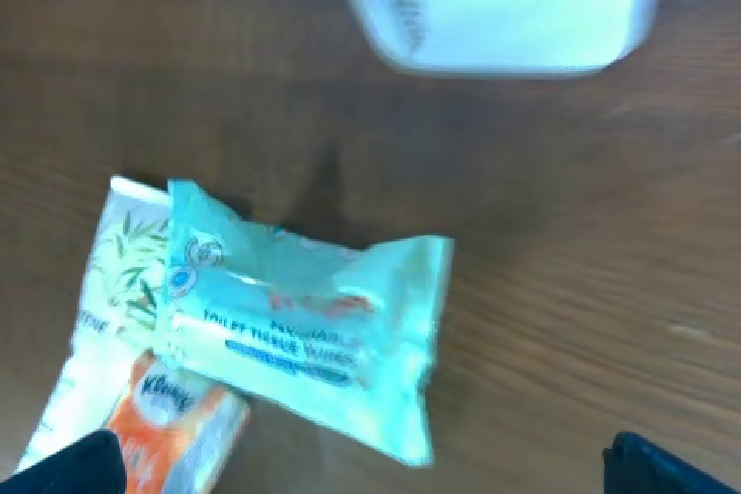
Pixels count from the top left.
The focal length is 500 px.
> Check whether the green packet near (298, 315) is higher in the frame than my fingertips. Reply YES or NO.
YES.
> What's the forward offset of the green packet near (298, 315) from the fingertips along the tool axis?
Roughly 8.5 cm.
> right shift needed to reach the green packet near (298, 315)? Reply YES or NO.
NO
